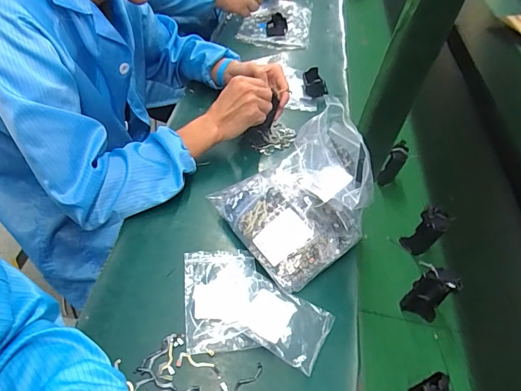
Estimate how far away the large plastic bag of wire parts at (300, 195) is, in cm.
56.3
